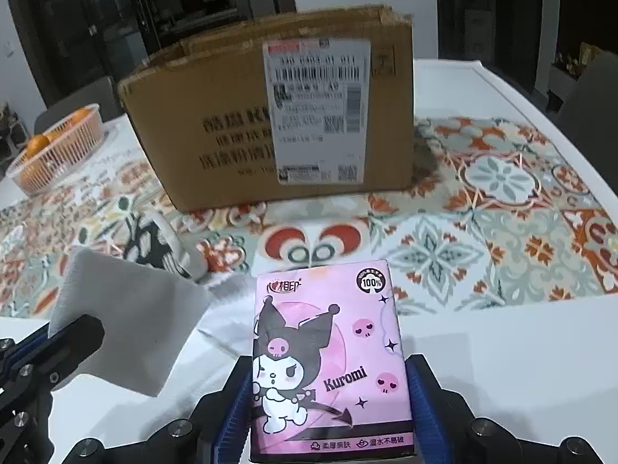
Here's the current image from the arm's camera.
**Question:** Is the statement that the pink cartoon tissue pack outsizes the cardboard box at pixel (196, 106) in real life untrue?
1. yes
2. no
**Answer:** 1.

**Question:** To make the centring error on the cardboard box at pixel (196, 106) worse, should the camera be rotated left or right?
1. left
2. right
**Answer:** 2.

